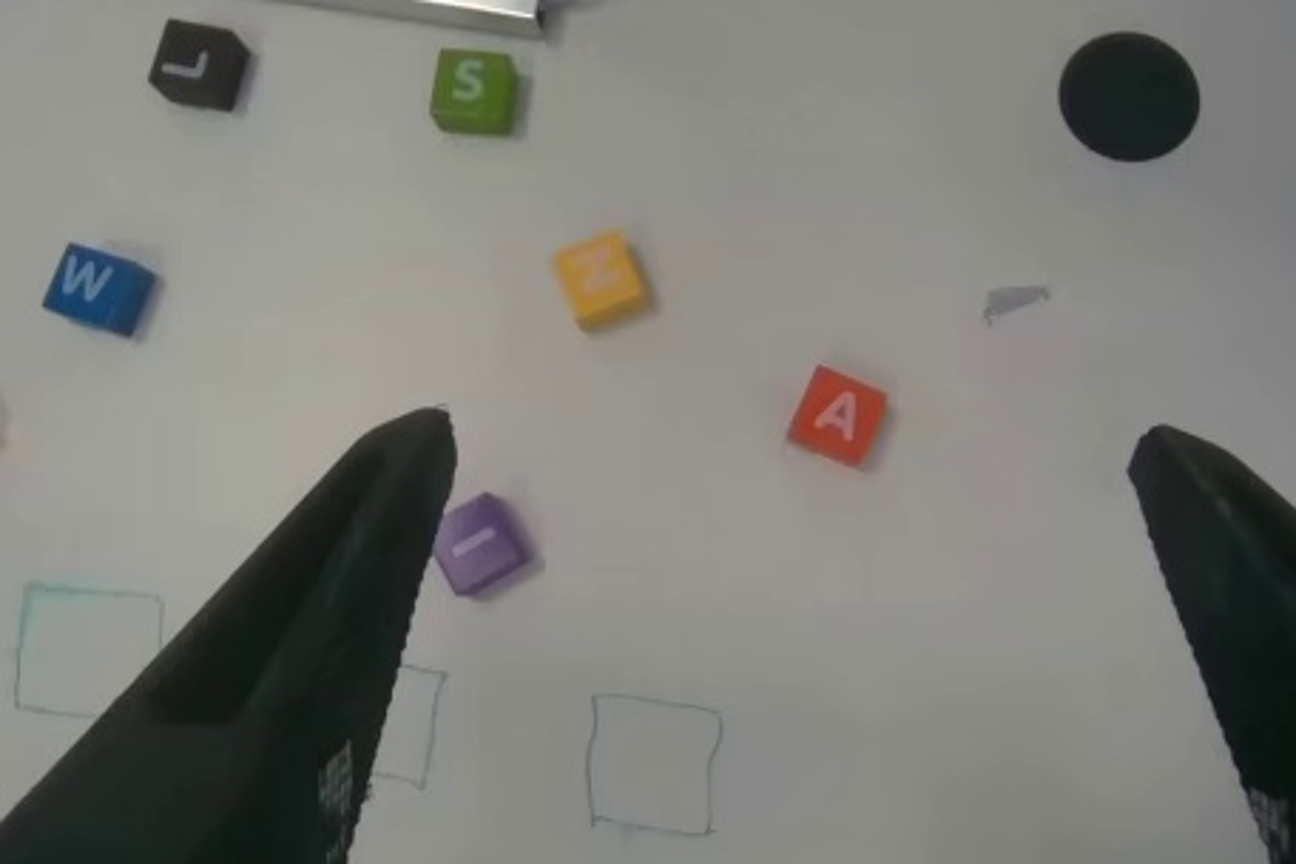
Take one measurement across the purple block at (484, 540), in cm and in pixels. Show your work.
Physical size ≈ 3.0 cm
Endpoints: (442, 564), (512, 526)
Size in the image = √((512 − 442)² + (564 − 526)²) = 80 px
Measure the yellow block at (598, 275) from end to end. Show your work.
Physical size ≈ 3.3 cm
Endpoints: (586, 243), (616, 320)
Size in the image = √((616 − 586)² + (320 − 243)²) = 83 px
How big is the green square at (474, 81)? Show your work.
Physical size ≈ 3.3 cm
Endpoints: (471, 133), (477, 51)
Size in the image = √((477 − 471)² + (133 − 51)²) = 82 px
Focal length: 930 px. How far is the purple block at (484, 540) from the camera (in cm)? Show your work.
Depth = focal length × physical size ÷ size in the image = 930 × 3.0 ÷ 80 = 34.9 cm
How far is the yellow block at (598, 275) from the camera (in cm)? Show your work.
Depth = focal length × physical size ÷ size in the image = 930 × 3.3 ÷ 83 = 37.0 cm
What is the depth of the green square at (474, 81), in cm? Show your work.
Depth = focal length × physical size ÷ size in the image = 930 × 3.3 ÷ 82 = 37.4 cm
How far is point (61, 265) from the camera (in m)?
0.37
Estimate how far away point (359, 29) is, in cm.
40.0
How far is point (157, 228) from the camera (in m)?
0.39
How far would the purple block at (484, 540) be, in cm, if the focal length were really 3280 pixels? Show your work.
Depth = focal length × physical size ÷ size in the image = 3280 × 3.0 ÷ 80 = 123.0 cm
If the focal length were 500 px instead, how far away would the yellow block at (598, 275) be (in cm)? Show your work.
Depth = focal length × physical size ÷ size in the image = 500 × 3.3 ÷ 83 = 19.9 cm
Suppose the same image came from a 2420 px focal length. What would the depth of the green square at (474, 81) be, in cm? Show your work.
Depth = focal length × physical size ÷ size in the image = 2420 × 3.3 ÷ 82 = 97.4 cm
